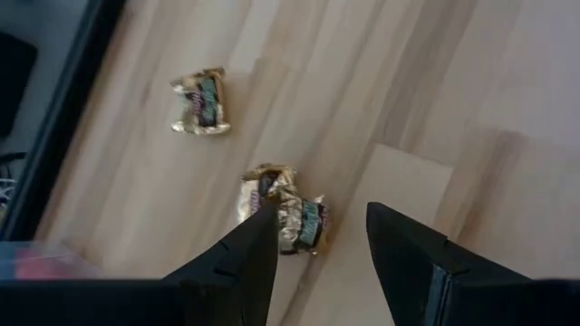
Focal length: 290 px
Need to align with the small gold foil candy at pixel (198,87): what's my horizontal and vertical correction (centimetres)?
7.3 left / 3.8 up
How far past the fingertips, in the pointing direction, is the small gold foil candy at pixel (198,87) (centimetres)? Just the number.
10.3
